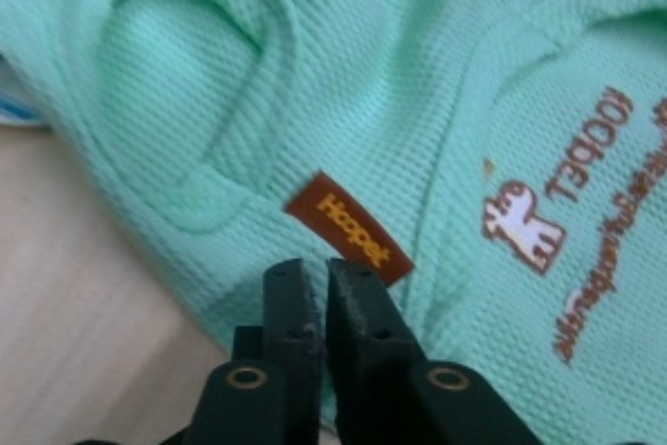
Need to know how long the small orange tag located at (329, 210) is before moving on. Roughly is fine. 1 inch
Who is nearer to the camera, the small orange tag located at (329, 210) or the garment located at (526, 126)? the small orange tag
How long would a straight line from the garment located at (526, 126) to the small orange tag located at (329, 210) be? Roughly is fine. 3 inches
